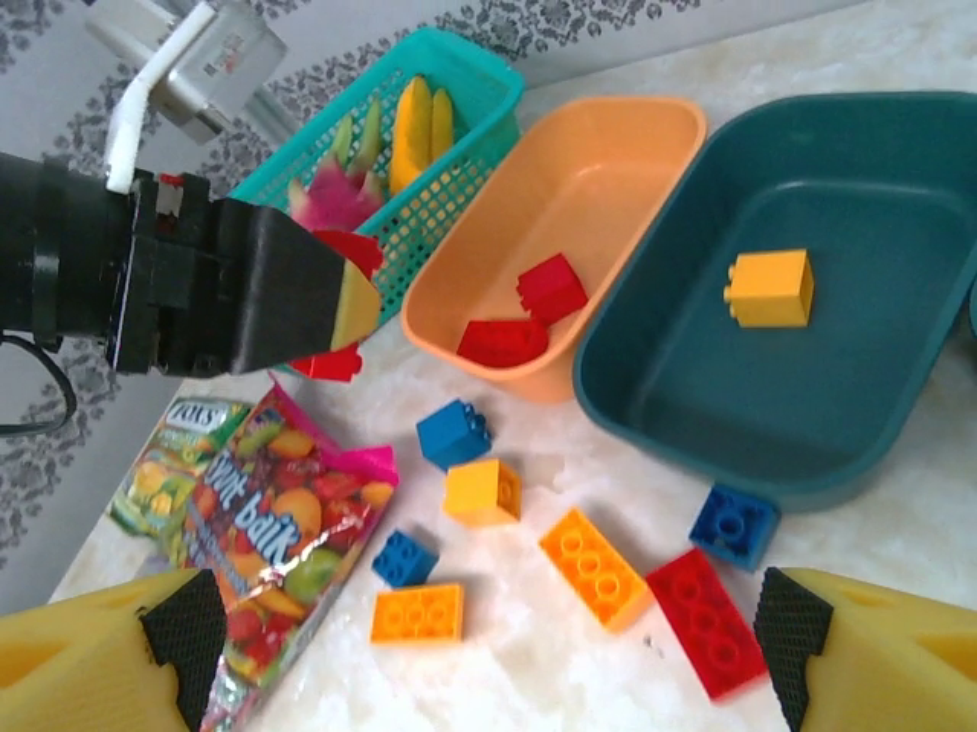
- the orange-yellow brick at [415, 616] relative to gripper: 4.5 cm to the left, then 22.3 cm down, then 19.7 cm forward
- L/R of the yellow lego at [615, 593] w.r.t. gripper: Right
- L/R of the blue brick at [735, 526] w.r.t. gripper: Right
